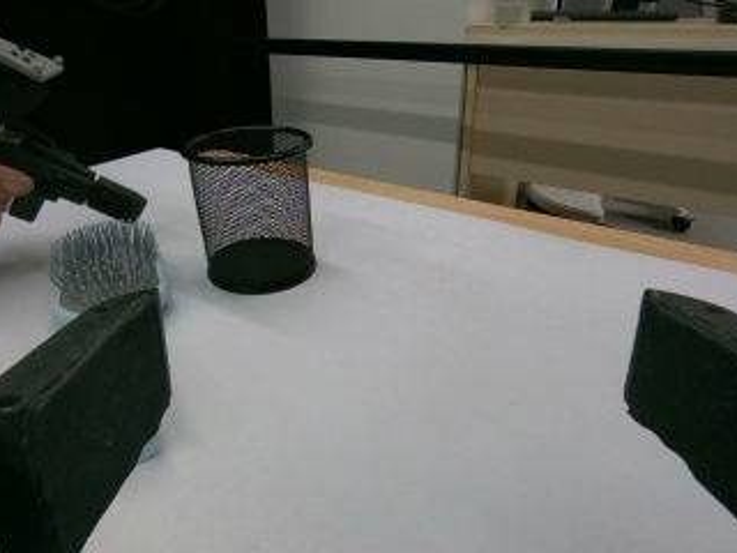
(1) What's the depth to the point at (289, 452)?
Solution: Relative to the camera, the point at (289, 452) sits at a depth of 22.5 cm.
(2) What's the depth to the point at (698, 93)?
Solution: Relative to the camera, the point at (698, 93) sits at a depth of 118.2 cm.
(3) What's the depth to the point at (429, 187)?
Solution: Relative to the camera, the point at (429, 187) sits at a depth of 165.3 cm.
(4) What's the depth to the point at (489, 155)?
Solution: Relative to the camera, the point at (489, 155) sits at a depth of 153.6 cm.
(5) What's the depth to the point at (318, 351)?
Solution: Relative to the camera, the point at (318, 351) sits at a depth of 29.3 cm.
(6) What's the depth to the point at (544, 390)?
Solution: Relative to the camera, the point at (544, 390) sits at a depth of 26.3 cm.
